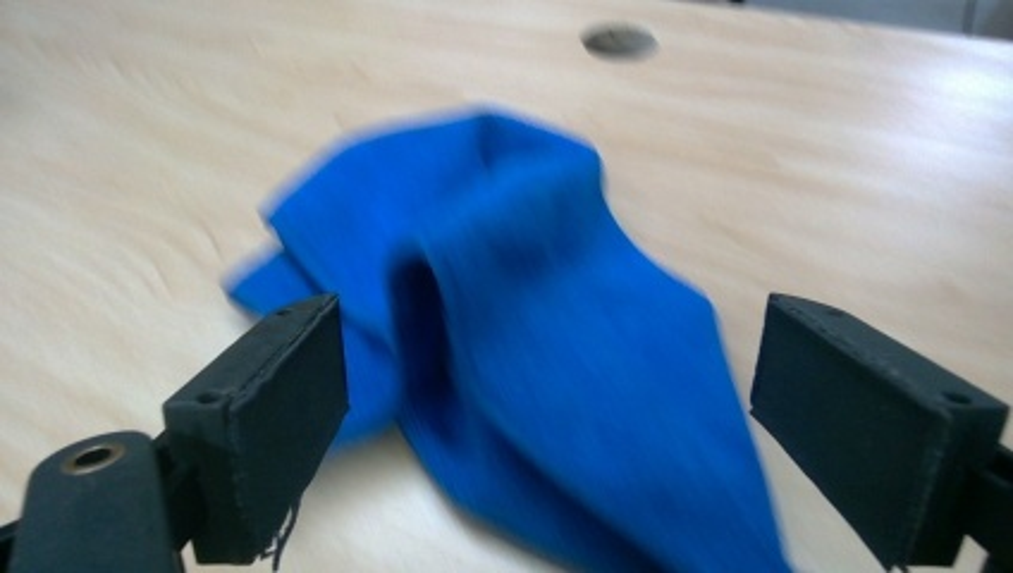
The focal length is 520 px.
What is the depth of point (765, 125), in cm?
27.9
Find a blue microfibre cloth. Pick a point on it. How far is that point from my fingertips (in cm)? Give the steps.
Where the fingertips would meet: pixel (546, 316), depth ≈ 11.2 cm
Blue microfibre cloth: pixel (536, 354), depth ≈ 17.3 cm
Forward = object depth − fingertip depth = 17.3 − 11.2 = 6.1 cm
Right of the fingertips ≈ 0.1 cm
Down from the fingertips ≈ 1.6 cm
Straight-line distance = √(forward² + right² + down²) = √(6.1² + 0.1² + 1.6²) = 6.3 cm
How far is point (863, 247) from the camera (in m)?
0.219
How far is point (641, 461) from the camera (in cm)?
14.9
